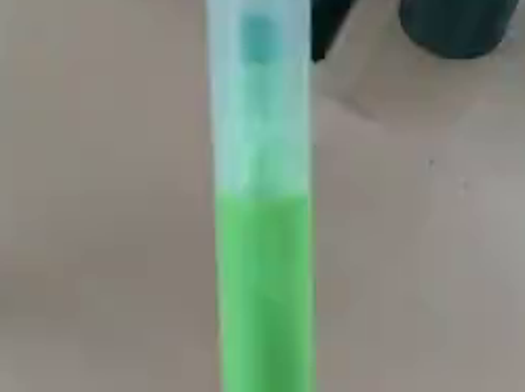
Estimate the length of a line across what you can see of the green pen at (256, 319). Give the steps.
True size ≈ 1.5 cm
Edge pixels: (220, 320), (313, 318)
Size in pixels = √((313 − 220)² + (320 − 318)²) = 93 px
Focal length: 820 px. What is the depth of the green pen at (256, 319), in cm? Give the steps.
Distance from the camera = focal length × true size / size in pixels = 820 × 1.5 / 93 = 13.2 cm
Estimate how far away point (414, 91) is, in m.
0.583
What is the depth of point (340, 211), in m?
0.556
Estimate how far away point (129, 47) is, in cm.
58.9
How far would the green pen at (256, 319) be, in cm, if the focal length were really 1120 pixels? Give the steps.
Distance from the camera = focal length × true size / size in pixels = 1120 × 1.5 / 93 = 18.1 cm
